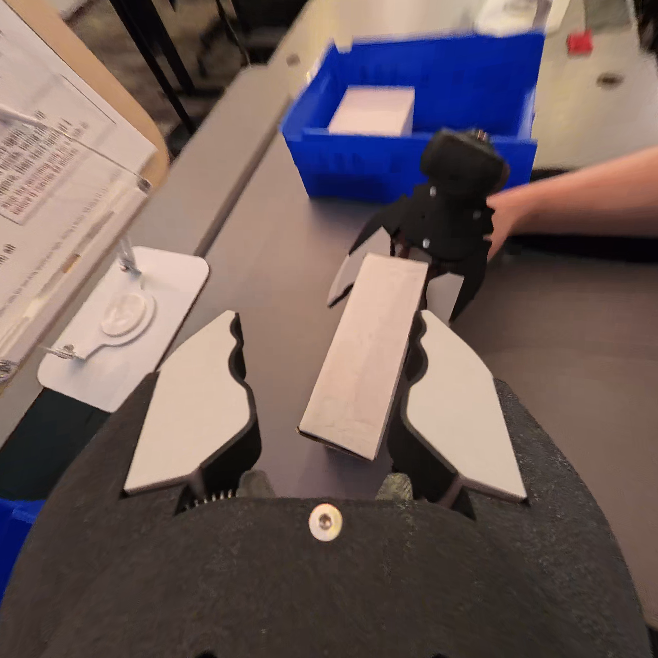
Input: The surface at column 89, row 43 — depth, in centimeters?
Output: About 294.5 centimeters.
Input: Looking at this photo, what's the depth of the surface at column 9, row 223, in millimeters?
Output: About 206 millimeters.
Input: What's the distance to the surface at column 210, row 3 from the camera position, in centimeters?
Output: About 271.3 centimeters.
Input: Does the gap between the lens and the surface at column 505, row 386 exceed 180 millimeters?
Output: Nope.
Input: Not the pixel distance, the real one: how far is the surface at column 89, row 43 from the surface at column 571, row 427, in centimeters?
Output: About 498.0 centimeters.
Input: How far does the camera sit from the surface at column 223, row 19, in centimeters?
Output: About 207.9 centimeters.
